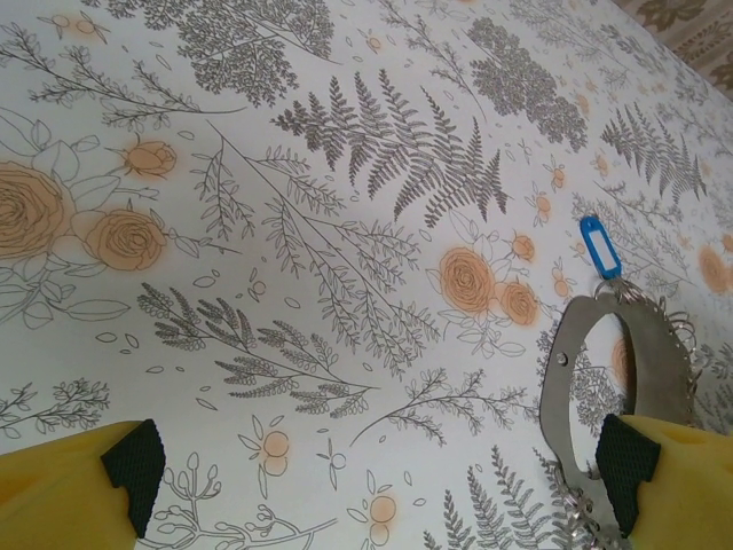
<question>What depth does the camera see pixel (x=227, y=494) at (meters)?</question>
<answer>0.172 meters</answer>
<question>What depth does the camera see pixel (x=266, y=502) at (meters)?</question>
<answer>0.178 meters</answer>
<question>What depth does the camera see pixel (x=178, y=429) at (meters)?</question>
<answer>0.171 meters</answer>
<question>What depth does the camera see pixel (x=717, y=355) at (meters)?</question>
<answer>0.365 meters</answer>
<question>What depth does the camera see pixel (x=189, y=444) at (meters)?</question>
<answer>0.171 meters</answer>
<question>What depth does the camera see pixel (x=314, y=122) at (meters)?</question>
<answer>0.242 meters</answer>
